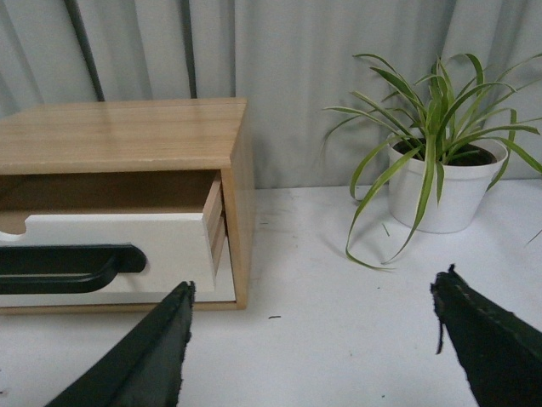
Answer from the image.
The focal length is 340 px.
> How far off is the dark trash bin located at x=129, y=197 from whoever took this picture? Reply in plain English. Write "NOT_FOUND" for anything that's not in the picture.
NOT_FOUND
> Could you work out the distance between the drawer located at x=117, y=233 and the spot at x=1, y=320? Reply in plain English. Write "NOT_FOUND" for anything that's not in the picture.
That's roughly 321mm.
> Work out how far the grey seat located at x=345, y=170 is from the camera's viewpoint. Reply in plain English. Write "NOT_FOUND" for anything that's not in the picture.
NOT_FOUND
